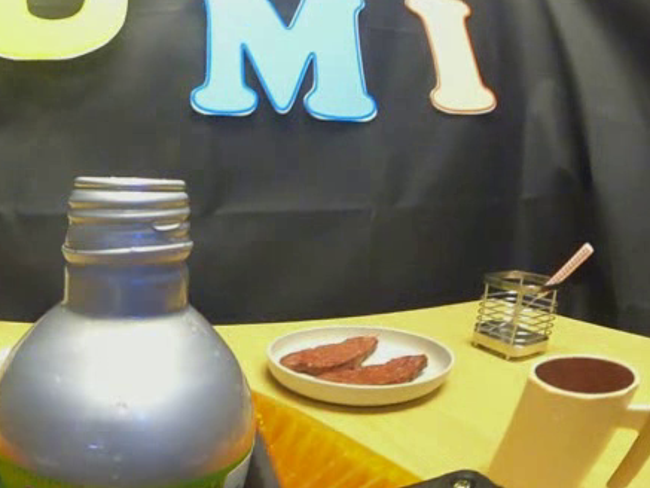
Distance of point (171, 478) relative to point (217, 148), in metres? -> roughly 0.662 metres
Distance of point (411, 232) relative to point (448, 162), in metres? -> roughly 0.167 metres
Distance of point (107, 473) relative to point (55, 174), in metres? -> roughly 0.637 metres
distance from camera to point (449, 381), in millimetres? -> roughly 496 millimetres
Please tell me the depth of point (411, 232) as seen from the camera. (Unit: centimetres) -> roughly 86.6 centimetres
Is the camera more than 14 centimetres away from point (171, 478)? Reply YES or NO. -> NO
